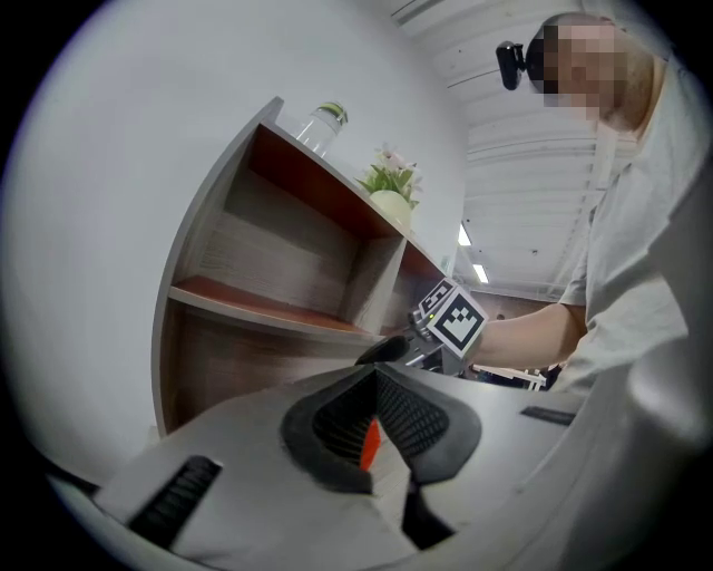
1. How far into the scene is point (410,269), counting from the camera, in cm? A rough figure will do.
54 cm
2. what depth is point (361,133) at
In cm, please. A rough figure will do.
38 cm
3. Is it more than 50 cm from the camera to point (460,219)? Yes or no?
yes
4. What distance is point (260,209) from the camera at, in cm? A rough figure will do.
26 cm
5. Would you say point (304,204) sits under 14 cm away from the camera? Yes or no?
no
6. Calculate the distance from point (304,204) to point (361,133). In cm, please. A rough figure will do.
28 cm
